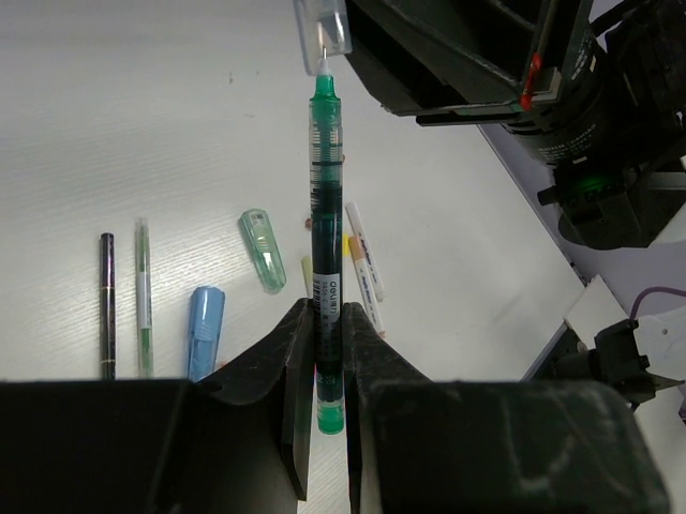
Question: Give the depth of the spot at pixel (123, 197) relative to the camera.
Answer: Roughly 0.366 m.

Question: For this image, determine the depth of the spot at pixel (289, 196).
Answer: Roughly 0.469 m.

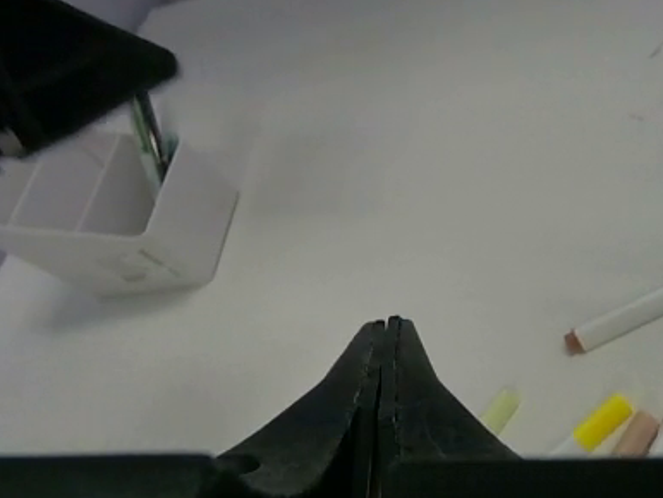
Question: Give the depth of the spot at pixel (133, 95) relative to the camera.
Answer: Roughly 0.301 m.

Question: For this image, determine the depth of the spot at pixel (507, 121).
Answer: Roughly 0.446 m.

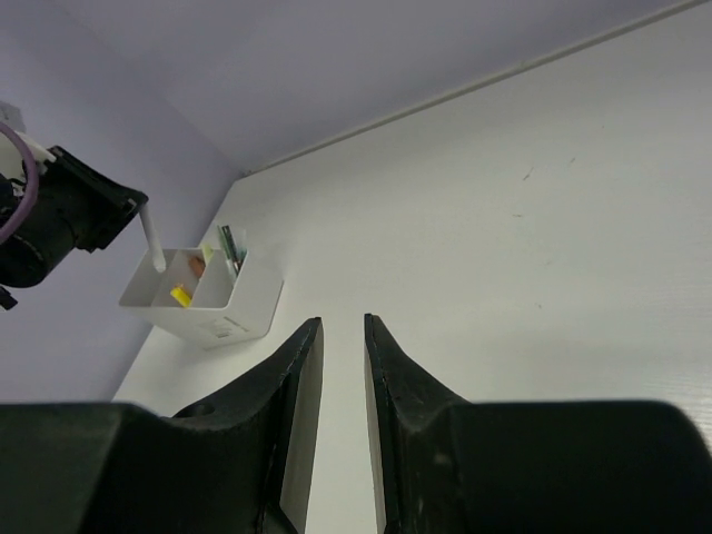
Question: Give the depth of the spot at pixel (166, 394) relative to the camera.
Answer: Roughly 0.621 m.

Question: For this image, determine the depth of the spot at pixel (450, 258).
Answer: Roughly 0.447 m.

